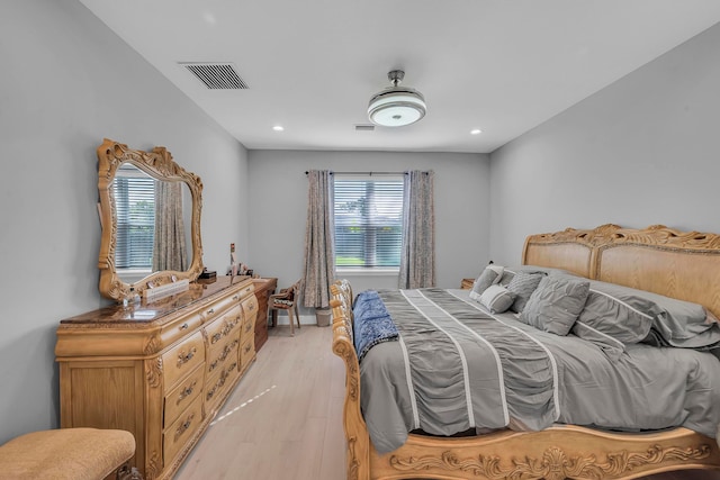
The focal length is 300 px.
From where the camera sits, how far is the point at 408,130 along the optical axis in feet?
12.4

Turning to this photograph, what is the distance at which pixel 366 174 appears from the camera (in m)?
4.71

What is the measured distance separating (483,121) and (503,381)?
2.89m

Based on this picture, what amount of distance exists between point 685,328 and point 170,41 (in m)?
3.72

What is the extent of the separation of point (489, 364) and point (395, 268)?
3.26m

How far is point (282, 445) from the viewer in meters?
2.08

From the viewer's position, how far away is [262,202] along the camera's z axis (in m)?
4.71

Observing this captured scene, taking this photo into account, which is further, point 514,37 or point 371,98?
point 371,98

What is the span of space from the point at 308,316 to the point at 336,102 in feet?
10.5

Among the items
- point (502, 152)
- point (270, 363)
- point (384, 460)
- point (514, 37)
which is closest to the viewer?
point (384, 460)

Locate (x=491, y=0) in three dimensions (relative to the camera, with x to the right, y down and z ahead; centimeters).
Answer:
(73, -134, 168)

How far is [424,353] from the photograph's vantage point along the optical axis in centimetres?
169

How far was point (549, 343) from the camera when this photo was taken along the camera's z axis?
1.82m

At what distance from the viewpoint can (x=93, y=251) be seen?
71.8 inches

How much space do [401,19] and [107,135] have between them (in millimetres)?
1999

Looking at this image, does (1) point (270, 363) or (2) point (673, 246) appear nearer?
(2) point (673, 246)

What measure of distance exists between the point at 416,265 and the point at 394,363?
3142 millimetres

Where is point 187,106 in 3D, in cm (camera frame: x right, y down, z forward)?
(-166, -129, 290)

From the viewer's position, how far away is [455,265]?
4848mm

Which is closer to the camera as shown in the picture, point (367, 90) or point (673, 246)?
point (673, 246)

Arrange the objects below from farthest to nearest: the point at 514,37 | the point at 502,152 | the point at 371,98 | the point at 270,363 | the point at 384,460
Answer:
the point at 502,152, the point at 270,363, the point at 371,98, the point at 514,37, the point at 384,460

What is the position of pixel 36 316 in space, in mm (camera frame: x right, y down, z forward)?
(-1613, 381, 1502)

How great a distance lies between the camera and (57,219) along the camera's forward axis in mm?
1607
